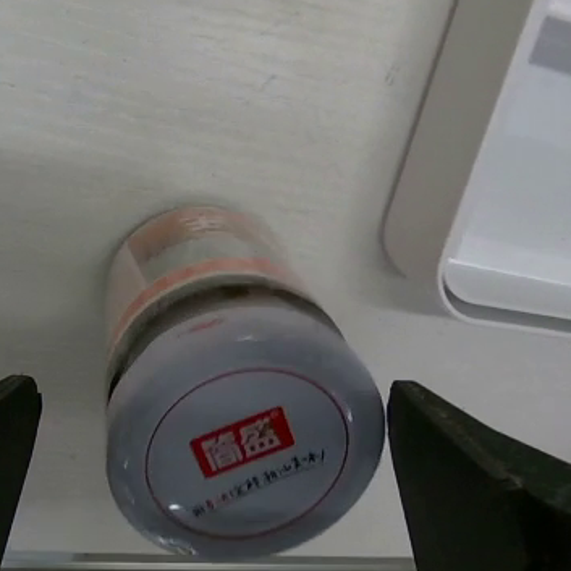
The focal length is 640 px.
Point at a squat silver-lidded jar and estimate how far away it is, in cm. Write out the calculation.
Pixel: (245, 429)
Endpoints: (109, 383), (372, 383)
Size in the image = 372 - 109 = 263 px
Physical size ≈ 5.4 cm
Distance from the camera = focal length × physical size / size in the image = 640 × 5.4 / 263 = 13.1 cm
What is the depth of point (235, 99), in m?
0.195
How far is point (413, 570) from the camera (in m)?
0.304
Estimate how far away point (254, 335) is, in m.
0.121
